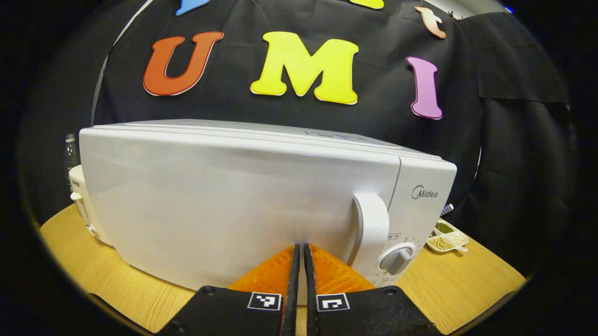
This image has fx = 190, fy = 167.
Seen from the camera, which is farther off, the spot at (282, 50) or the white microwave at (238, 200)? the spot at (282, 50)
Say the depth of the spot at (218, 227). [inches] 4.6 in
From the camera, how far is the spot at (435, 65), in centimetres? 50.9 cm
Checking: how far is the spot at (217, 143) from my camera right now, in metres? 0.101 m
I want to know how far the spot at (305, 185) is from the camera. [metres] 0.113 m
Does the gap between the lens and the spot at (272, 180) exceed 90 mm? yep
